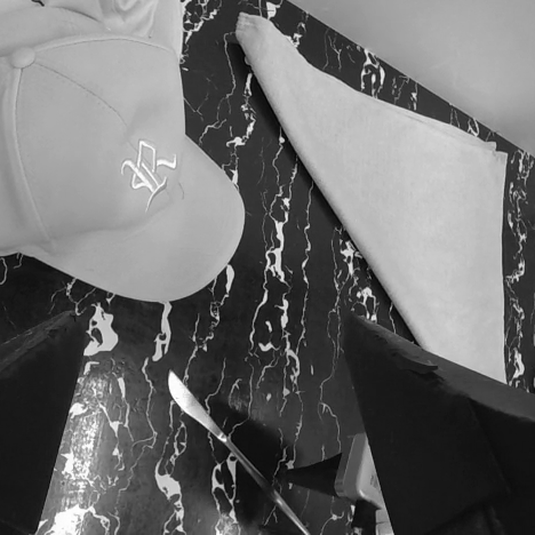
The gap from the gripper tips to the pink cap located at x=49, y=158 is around 167 mm.
